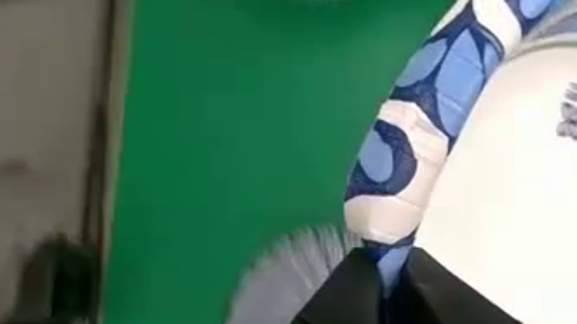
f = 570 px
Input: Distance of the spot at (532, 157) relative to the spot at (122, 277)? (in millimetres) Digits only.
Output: 344
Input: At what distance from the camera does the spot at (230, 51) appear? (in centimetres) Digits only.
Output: 47.3
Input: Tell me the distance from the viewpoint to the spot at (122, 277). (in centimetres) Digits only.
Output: 42.5
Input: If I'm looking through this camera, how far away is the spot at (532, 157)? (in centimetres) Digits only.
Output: 14.8
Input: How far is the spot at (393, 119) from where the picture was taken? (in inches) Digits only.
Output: 3.8
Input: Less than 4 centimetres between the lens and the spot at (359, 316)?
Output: no
